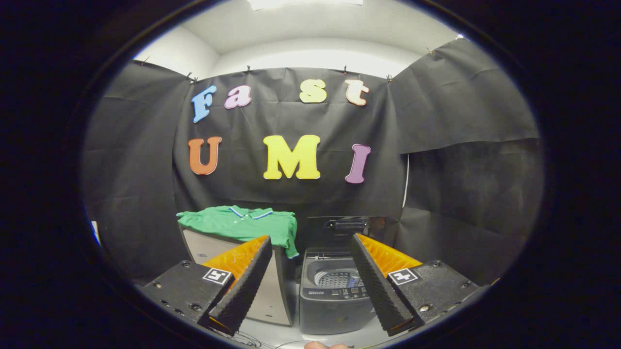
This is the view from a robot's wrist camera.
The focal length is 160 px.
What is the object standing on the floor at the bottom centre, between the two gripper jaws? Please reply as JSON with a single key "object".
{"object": "dark grey top-loading washing machine"}
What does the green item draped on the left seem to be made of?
Fabric
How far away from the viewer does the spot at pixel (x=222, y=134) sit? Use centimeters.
Maybe 89.2 cm.
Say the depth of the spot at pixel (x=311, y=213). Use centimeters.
100.4 cm.
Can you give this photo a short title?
Robot Gripper Facing Laundry
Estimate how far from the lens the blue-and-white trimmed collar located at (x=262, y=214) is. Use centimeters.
The depth is 54.4 cm.
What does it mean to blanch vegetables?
Boil briefly, then cool in ice water
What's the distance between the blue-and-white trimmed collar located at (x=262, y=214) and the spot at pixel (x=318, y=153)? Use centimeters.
It comes to 56.2 cm.
